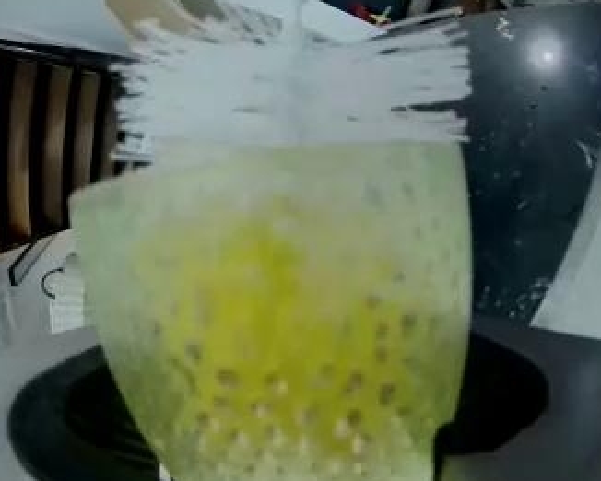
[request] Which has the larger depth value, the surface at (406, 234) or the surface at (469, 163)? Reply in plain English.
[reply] For the surface at (406, 234) versus the surface at (469, 163), the deeper object is the surface at (469, 163).
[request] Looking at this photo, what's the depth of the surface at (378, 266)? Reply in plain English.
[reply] The camera is separated from the surface at (378, 266) by 0.05 m.
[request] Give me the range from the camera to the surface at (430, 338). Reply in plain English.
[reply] The distance between the lens and the surface at (430, 338) is 0.06 m.
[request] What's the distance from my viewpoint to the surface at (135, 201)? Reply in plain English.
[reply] The distance from the camera to the surface at (135, 201) is 0.05 m.
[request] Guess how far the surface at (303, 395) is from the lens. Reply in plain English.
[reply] The distance from the camera to the surface at (303, 395) comes out to 0.05 m.
